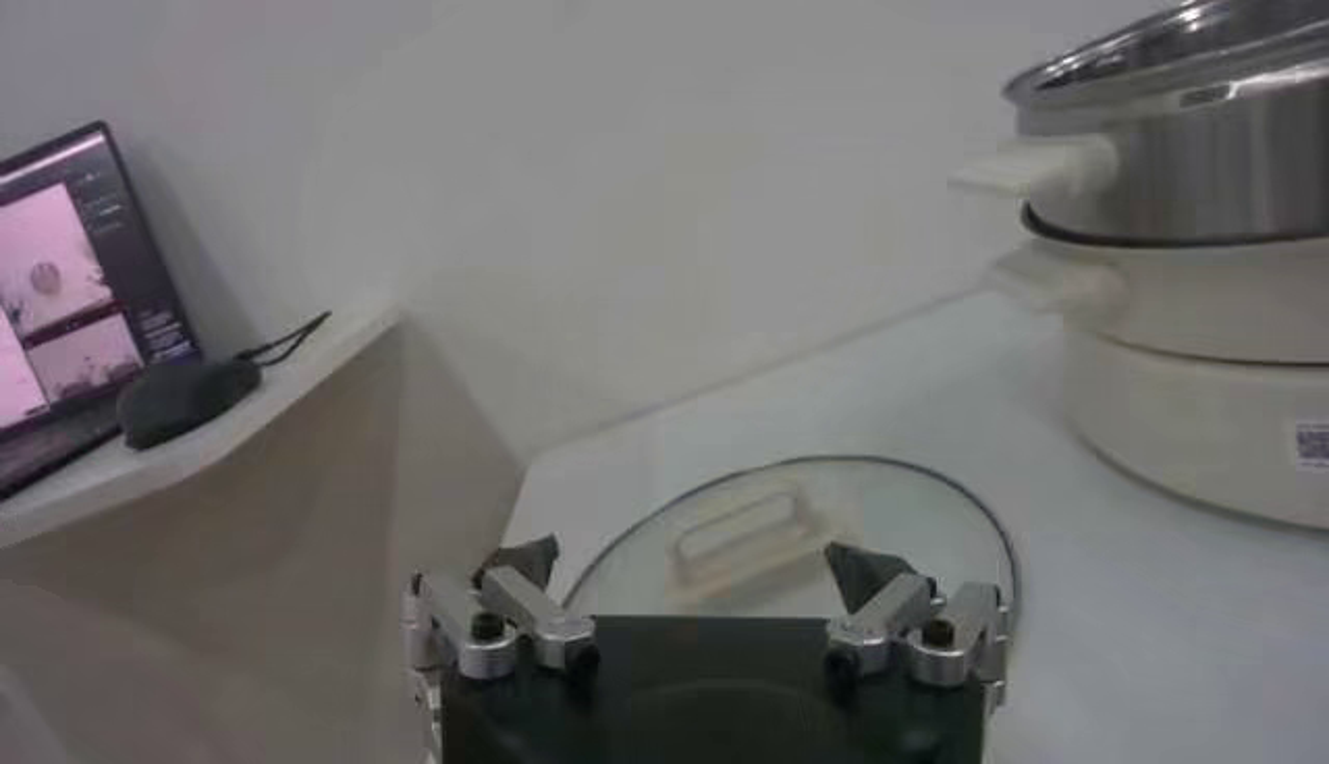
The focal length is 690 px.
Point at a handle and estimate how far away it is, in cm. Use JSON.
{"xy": [1041, 165], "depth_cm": 30.8}
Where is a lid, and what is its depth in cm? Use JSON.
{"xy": [721, 555], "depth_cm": 38.5}
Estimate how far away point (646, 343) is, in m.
0.705
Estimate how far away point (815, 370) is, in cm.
66.1
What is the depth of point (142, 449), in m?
0.415
